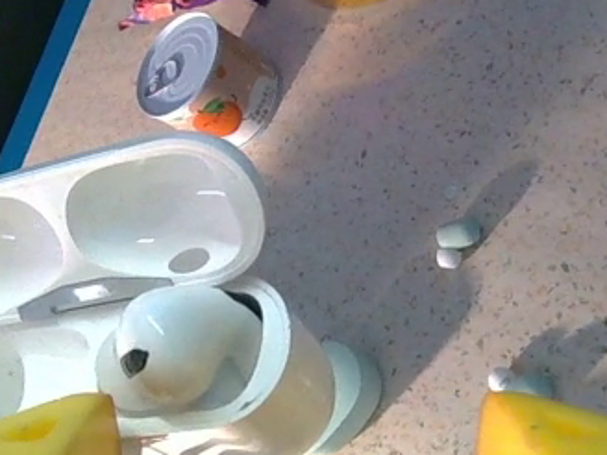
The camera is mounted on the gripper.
Prompt: To measure how far the loose earbud located at (454, 243) is from the gripper, holding the tape's zero end at the loose earbud located at (454, 243), which way would the tape run as seen from the camera, right or left?
Response: left

Prompt: In the picture, is moving to the loose earbud located at (454, 243) from the centre a move towards or away from the left edge?
Response: away from

